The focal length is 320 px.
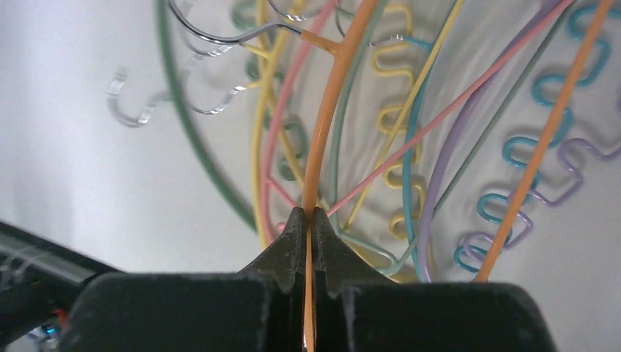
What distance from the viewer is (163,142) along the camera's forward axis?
0.336 meters

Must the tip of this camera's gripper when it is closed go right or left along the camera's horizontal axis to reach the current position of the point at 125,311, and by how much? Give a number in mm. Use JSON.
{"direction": "left", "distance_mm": 17}

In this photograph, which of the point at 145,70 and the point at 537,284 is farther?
the point at 145,70

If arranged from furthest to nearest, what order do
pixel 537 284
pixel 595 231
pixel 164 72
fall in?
pixel 164 72, pixel 537 284, pixel 595 231

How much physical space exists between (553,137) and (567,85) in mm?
38

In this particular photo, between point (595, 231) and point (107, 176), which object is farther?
point (107, 176)

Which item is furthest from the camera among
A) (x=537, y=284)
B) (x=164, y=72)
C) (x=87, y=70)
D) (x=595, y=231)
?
(x=87, y=70)

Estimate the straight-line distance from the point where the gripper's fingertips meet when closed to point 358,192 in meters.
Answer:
0.141

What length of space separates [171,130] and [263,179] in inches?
4.59

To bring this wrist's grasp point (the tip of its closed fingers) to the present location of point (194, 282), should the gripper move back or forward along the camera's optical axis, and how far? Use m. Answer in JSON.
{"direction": "back", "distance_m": 0.116}

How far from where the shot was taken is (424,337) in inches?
1.19

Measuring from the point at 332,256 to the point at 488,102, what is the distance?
0.721ft

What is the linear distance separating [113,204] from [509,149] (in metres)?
0.416

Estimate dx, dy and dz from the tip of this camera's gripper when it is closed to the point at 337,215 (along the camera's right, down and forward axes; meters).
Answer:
(0.024, 0.020, 0.144)

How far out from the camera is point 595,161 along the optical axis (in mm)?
235

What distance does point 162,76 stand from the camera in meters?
0.319

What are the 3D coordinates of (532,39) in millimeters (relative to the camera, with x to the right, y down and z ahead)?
(158, -99, 225)

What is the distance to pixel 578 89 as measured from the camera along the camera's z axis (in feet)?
0.748

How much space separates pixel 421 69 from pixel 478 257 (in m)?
0.163

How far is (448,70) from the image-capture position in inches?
9.75

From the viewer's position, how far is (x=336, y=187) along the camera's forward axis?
0.293 metres

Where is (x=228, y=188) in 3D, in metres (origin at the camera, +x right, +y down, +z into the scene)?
(-0.087, 0.013, 0.326)

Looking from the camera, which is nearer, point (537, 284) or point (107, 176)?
point (537, 284)

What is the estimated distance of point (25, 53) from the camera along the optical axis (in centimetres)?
36.1

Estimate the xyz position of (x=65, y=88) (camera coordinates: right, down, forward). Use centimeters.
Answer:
(-28.3, -10.0, 35.6)

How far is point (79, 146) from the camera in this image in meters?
0.369

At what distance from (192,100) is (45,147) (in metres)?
0.222
